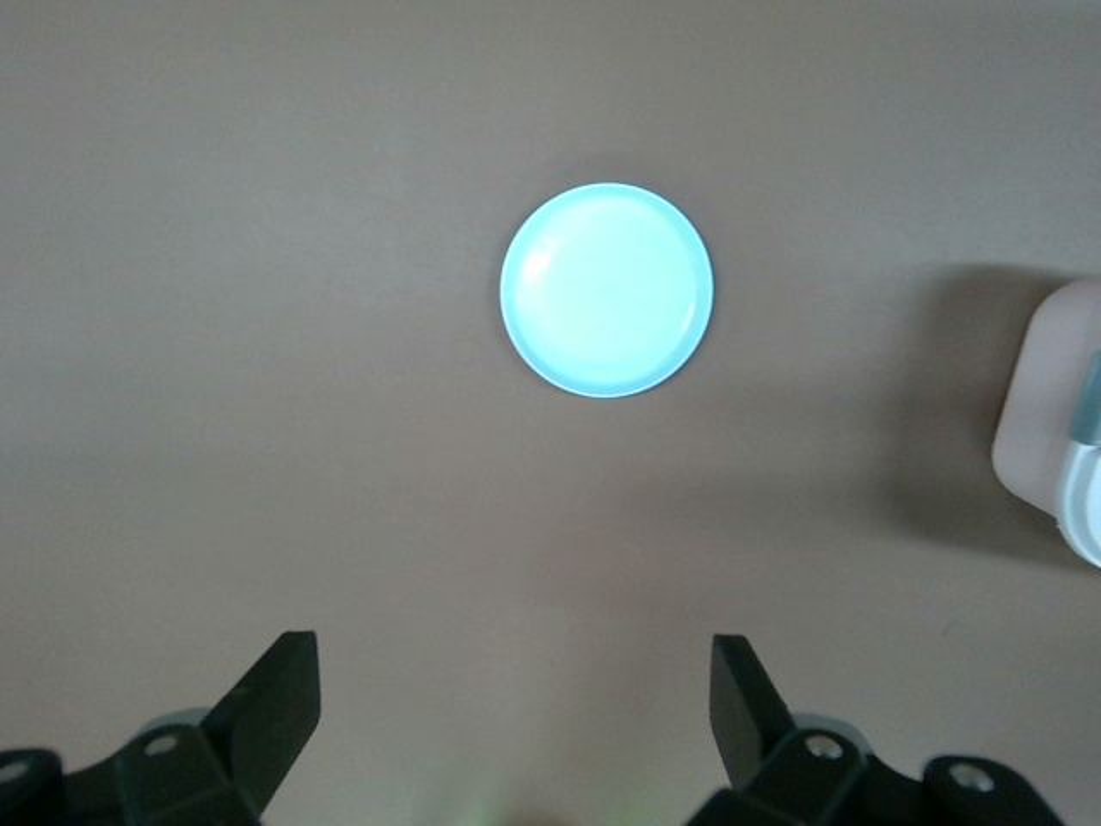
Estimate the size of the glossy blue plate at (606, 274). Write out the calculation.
Physical size: about 18.6 cm
Edges: (531, 366), (681, 215)
Size in the image = sqrt((681 - 531)^2 + (366 - 215)^2) = 213 px
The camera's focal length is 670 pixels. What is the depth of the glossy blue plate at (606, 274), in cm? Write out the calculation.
Depth = focal length * physical size / size in the image = 670 * 18.6 / 213 = 58.5 cm
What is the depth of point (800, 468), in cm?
61.9
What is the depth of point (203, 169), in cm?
60.9
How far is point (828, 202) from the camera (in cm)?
57.9
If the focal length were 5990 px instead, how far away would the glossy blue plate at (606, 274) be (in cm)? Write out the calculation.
Depth = focal length * physical size / size in the image = 5990 * 18.6 / 213 = 523.1 cm
